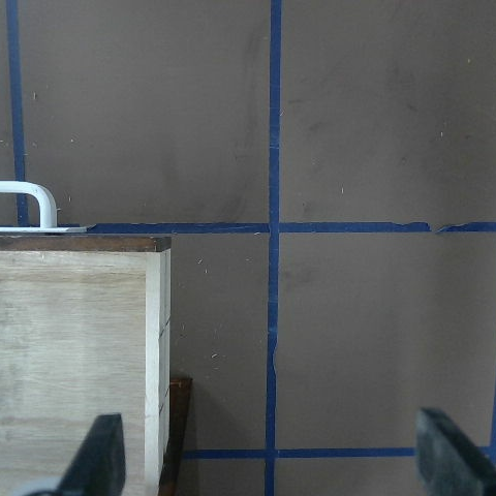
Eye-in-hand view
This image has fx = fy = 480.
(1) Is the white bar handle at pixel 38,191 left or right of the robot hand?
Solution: For the white bar handle at pixel 38,191, it's left.
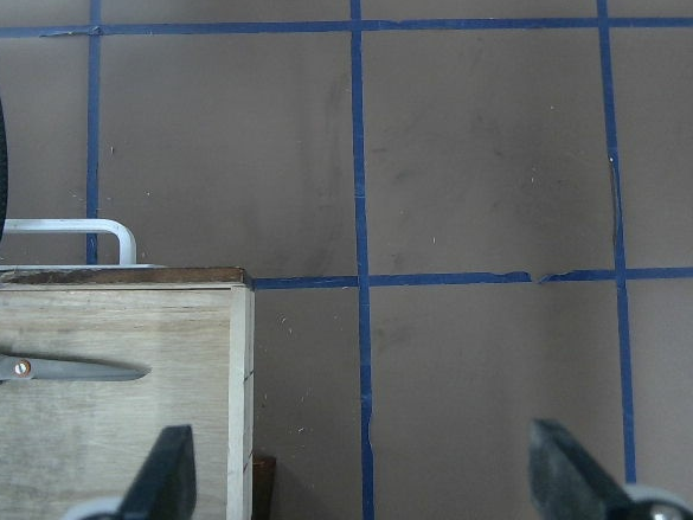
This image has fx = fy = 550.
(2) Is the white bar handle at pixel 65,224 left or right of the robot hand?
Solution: For the white bar handle at pixel 65,224, it's left.
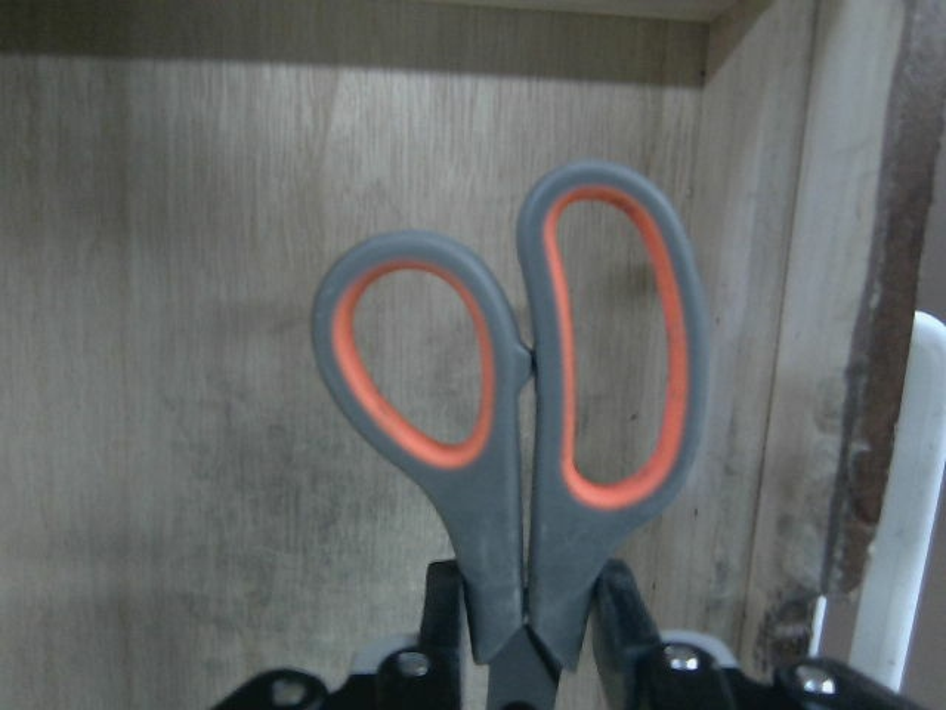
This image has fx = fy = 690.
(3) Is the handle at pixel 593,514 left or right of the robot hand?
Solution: For the handle at pixel 593,514, it's right.
